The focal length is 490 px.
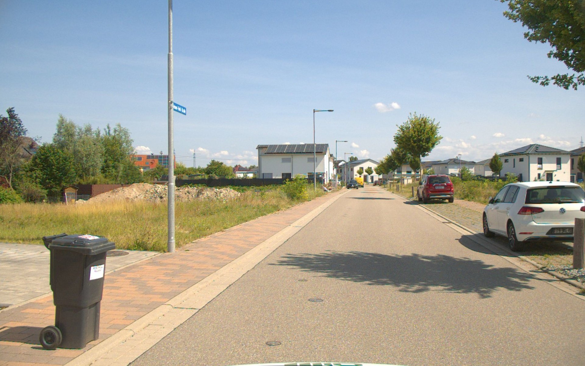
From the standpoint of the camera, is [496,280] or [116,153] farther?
[116,153]

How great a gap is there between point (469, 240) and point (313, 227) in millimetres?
4754

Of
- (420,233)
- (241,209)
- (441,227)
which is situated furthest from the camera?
(241,209)

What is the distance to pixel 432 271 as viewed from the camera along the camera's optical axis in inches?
334

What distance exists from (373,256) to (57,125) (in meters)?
66.9

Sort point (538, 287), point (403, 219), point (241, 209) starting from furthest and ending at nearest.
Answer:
1. point (241, 209)
2. point (403, 219)
3. point (538, 287)

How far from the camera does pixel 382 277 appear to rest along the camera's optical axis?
798 cm

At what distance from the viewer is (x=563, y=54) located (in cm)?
767

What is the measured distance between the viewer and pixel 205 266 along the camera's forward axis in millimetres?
8474

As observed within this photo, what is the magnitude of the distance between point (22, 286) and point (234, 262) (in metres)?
3.49

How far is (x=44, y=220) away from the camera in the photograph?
2826 cm

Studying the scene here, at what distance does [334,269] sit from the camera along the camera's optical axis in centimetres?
853

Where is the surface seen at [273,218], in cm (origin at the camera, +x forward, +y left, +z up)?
(1852, 70, -126)

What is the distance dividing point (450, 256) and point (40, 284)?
7488 millimetres

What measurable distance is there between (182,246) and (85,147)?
54.6 m

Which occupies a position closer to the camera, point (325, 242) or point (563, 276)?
point (563, 276)

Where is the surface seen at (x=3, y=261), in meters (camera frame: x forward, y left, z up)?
(8.46, 4.93, -1.27)

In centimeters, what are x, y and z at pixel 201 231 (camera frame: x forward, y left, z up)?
(1310, 241, -123)

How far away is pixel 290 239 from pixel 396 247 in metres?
2.73

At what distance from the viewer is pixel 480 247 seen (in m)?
11.6

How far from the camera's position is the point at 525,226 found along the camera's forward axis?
10.4m

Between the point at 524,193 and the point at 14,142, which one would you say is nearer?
the point at 524,193

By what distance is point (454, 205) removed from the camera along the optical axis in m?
26.3
